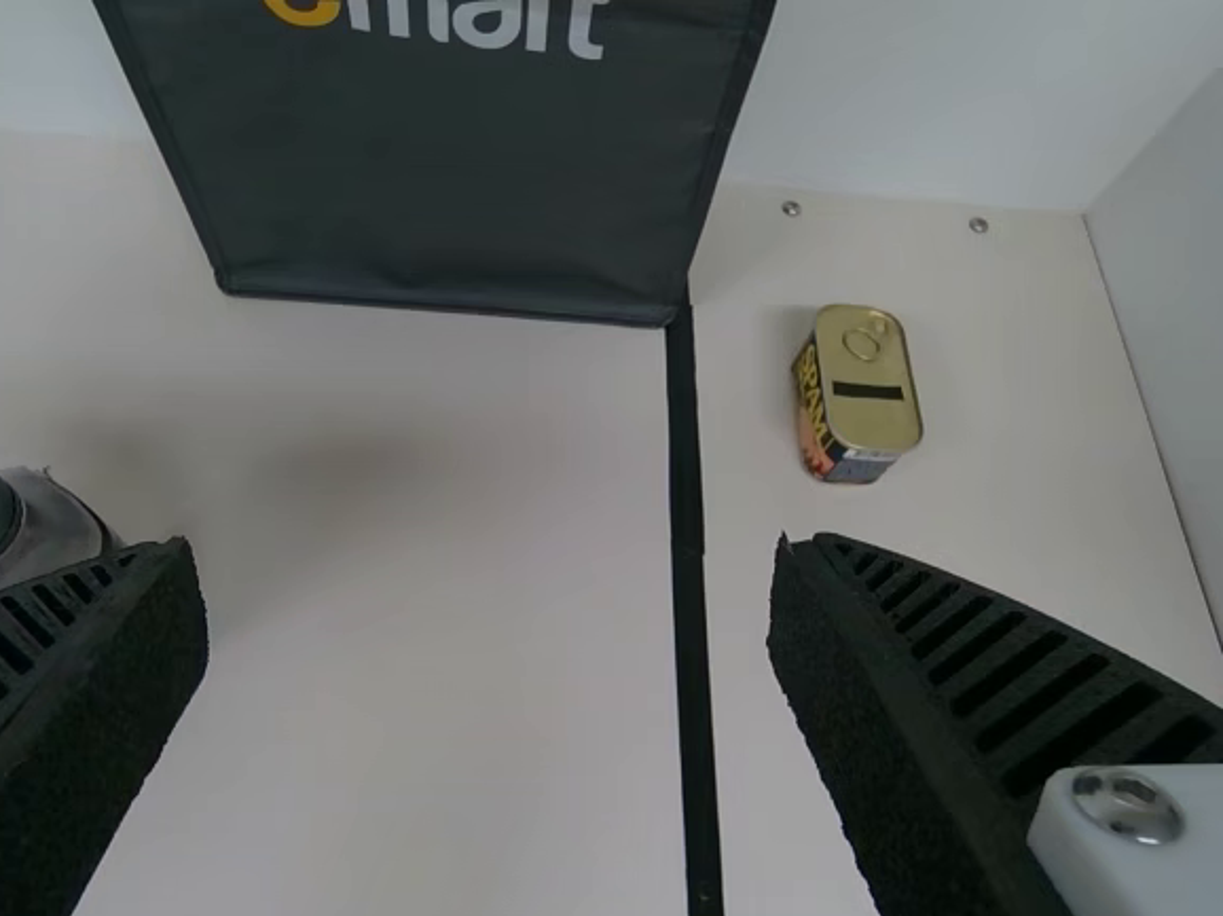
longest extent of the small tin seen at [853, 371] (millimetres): 107
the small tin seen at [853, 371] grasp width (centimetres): 6.3
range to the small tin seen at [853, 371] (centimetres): 47.9
